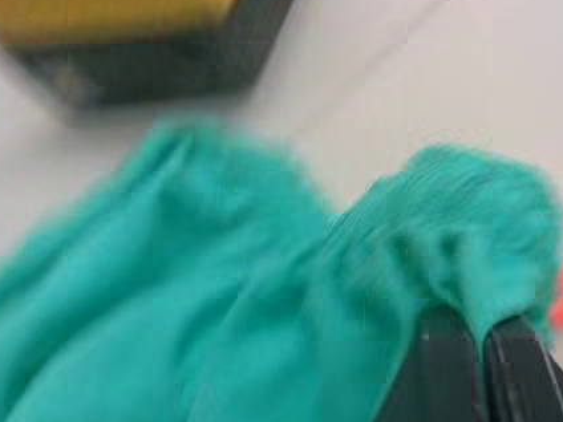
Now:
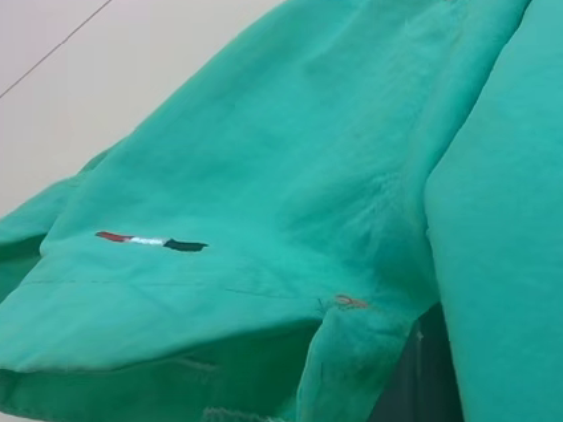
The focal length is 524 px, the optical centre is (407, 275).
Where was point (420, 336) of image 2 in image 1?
moved
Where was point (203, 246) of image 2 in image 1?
out of view
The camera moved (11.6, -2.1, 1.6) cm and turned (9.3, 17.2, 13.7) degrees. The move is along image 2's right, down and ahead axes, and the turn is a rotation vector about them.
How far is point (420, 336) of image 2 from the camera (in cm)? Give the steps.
In image 1: it moved, so can't triangulate
Depth by eye: about 6.8 cm
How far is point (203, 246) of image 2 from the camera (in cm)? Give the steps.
In image 1: out of view, so can't triangulate
Depth by eye: about 12.5 cm
